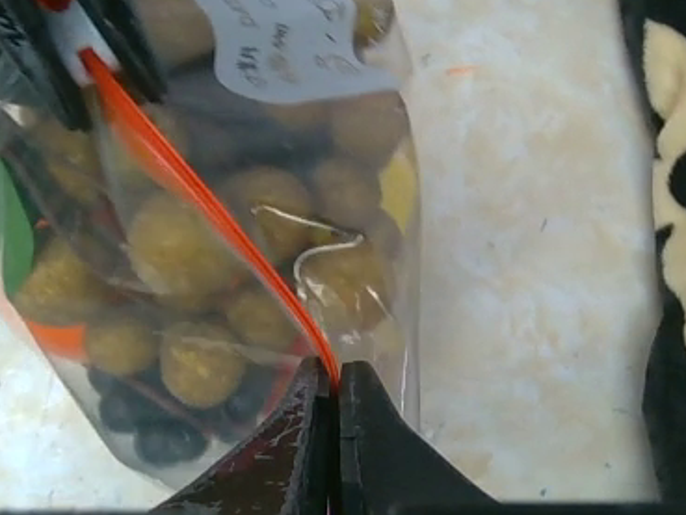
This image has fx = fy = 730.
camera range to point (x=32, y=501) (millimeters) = 326
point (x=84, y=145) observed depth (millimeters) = 152
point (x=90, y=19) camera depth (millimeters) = 125
